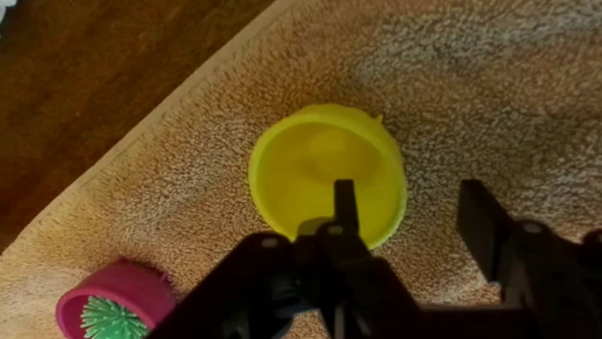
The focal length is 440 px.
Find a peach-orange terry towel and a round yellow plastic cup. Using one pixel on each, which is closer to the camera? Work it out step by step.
Peach-orange terry towel: at (542, 80), depth ≈ 16.4 cm
Round yellow plastic cup: at (314, 164), depth ≈ 18.8 cm
Compare the depths: 16.4 < 18.8
Closer to the camera: peach-orange terry towel
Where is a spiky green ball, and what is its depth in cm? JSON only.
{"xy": [114, 324], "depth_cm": 23.1}
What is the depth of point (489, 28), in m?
0.159
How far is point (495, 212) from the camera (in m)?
0.138
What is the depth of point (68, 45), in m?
0.204
